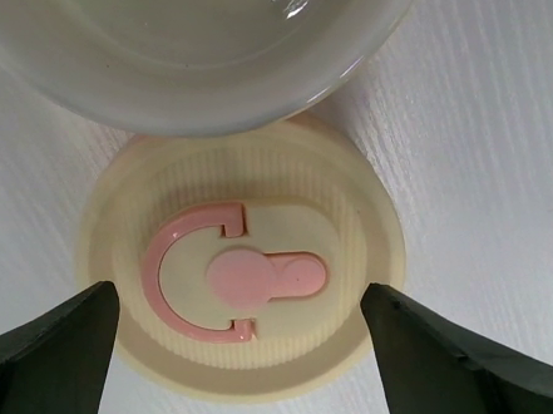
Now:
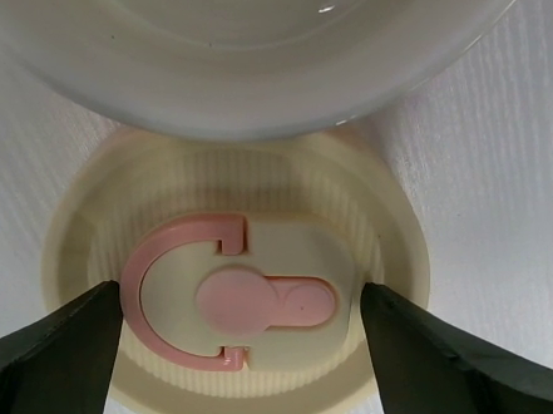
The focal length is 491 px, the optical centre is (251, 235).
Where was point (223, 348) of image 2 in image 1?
[233, 321]
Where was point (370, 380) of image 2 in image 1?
[360, 346]
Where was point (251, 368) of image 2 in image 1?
[258, 338]
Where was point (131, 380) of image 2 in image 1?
[155, 358]
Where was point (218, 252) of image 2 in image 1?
[222, 236]
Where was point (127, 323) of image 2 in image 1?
[149, 305]
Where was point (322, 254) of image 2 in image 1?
[310, 231]
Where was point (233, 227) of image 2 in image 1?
[234, 213]
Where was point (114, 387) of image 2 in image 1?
[140, 366]
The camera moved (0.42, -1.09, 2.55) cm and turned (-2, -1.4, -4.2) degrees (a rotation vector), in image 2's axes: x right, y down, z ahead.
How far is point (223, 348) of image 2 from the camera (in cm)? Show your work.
In image 1: (233, 321)
Lens distortion: small
With the camera's turn undone = (233, 321) rotated by (2, 1.4, 4.2) degrees = (239, 302)
Parallax in y = 302 - 348 = -46 px
Pixels from centre = 302 - 235 = 67 px
Depth = (focal length · move down - pixels from centre · move ahead) / parallax = (491 · (-1.09) - 67 · 2.55) / (-46) = (-535.19 - 170.85) / (-46) = -706.04 / (-46) = 15.3 cm
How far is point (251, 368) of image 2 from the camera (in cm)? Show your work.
In image 1: (258, 338)
Lens distortion: small
With the camera's turn undone = (258, 338) rotated by (2, 1.4, 4.2) degrees = (263, 321)
Parallax in y = 321 - 368 = -47 px
Pixels from centre = 321 - 235 = 86 px
Depth = (focal length · move down - pixels from centre · move ahead) / parallax = (491 · (-1.09) - 86 · 2.55) / (-47) = (-535.19 - 219.3) / (-47) = -754.49 / (-47) = 16.1 cm
